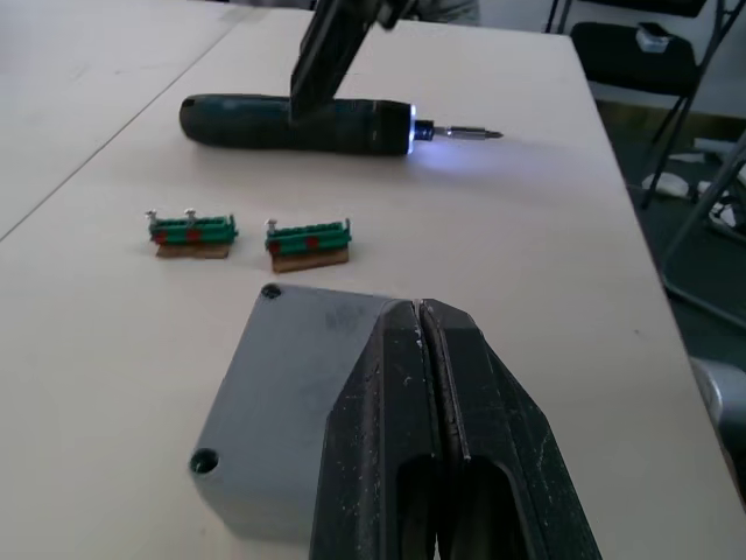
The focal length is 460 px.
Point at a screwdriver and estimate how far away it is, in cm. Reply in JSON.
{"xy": [364, 127], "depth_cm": 33.5}
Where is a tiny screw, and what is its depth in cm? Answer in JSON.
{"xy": [271, 291], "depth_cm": 18.0}
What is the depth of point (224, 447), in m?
0.14
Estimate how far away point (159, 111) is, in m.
0.40
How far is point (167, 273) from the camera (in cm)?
26.5
